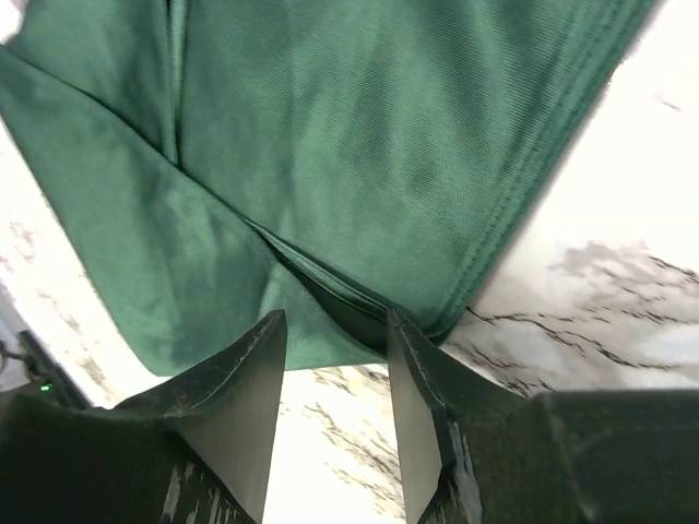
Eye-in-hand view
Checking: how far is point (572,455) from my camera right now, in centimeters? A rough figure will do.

3 centimeters.

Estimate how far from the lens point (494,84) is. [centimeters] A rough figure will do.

11 centimeters.

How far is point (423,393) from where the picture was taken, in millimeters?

78 millimeters.

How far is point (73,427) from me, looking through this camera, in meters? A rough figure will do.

0.04 meters.

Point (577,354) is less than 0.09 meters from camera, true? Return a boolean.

False

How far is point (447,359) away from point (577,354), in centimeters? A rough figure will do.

5 centimeters.

